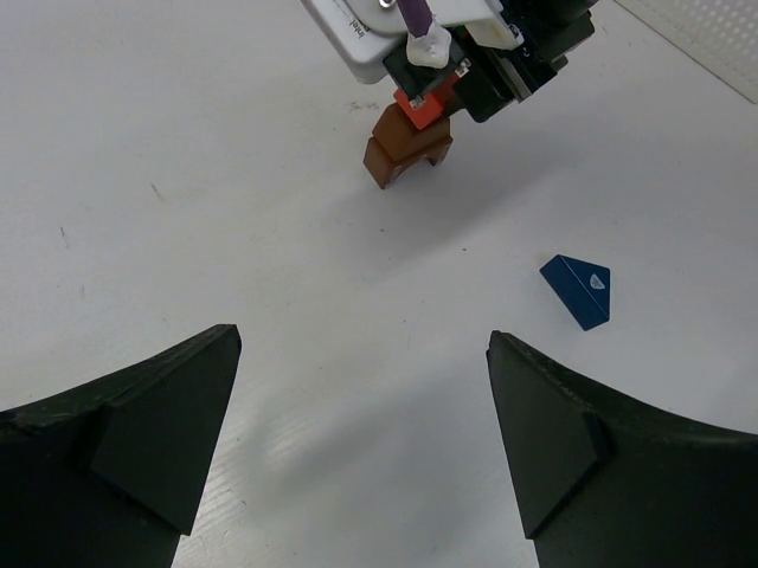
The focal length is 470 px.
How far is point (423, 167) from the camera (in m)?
0.370
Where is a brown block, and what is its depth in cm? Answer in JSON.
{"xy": [396, 133], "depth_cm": 31.9}
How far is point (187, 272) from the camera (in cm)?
30.6
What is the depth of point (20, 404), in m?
0.262
